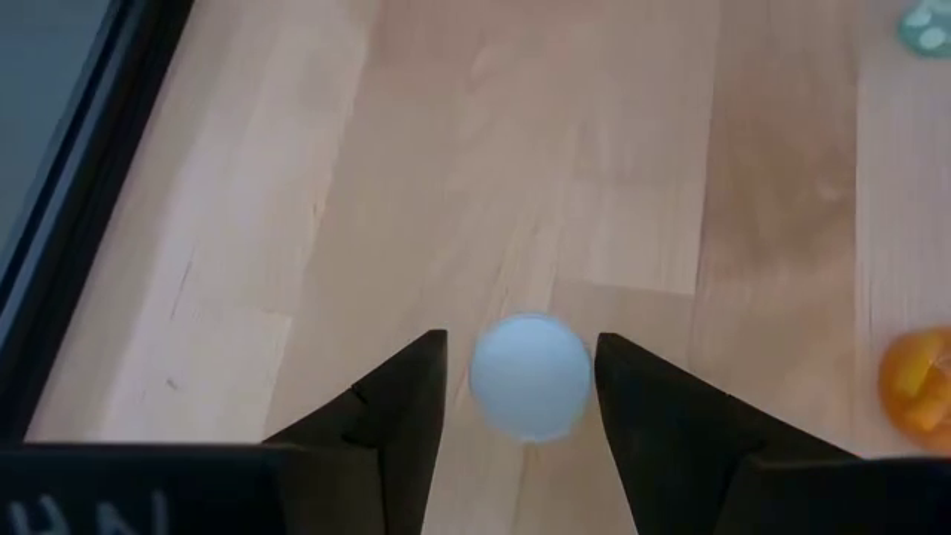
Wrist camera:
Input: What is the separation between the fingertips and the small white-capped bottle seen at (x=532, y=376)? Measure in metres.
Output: approx 0.012 metres
